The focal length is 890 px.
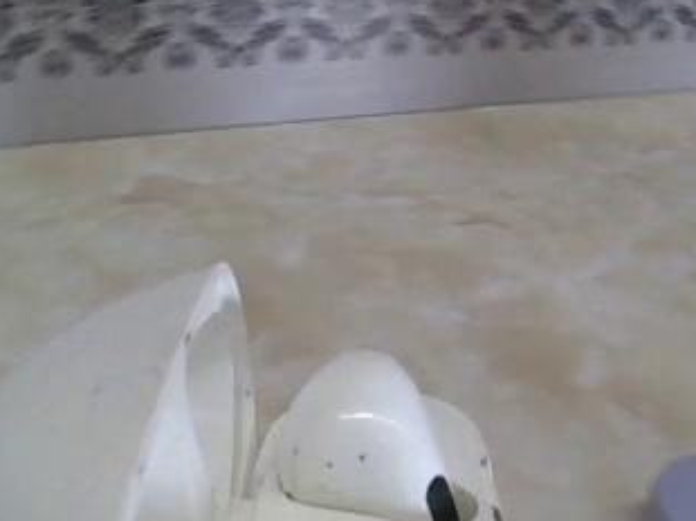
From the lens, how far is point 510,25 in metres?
0.509

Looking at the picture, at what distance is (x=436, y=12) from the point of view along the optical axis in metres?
0.488

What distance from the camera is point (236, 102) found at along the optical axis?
0.478 m

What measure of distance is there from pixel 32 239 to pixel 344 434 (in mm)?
344

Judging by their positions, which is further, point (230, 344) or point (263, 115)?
point (263, 115)

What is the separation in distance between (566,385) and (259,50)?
0.241 meters

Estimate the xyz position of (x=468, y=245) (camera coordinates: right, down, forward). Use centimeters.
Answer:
(5.6, -0.7, 41.0)

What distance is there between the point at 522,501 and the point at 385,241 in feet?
0.499

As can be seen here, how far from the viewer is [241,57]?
1.524 ft

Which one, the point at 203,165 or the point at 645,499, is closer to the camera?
the point at 645,499

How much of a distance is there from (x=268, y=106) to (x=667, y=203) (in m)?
0.219

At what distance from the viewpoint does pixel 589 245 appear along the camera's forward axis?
1.372ft

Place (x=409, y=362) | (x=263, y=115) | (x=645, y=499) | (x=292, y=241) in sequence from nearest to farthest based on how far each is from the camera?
(x=645, y=499) → (x=409, y=362) → (x=292, y=241) → (x=263, y=115)

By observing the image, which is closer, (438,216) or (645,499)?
(645,499)

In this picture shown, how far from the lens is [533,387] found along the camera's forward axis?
13.17 inches

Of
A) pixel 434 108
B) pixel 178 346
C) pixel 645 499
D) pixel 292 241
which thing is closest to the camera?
pixel 178 346

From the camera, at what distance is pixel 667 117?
0.540 m

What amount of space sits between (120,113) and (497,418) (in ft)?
0.845

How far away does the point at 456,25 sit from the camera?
0.496 meters

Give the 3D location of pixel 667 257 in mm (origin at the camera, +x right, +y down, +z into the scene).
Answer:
(153, -2, 416)

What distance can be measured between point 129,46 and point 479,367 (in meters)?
0.238

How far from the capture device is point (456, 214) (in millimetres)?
431

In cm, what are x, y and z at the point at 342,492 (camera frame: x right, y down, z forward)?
(0.0, 1.8, 7.0)
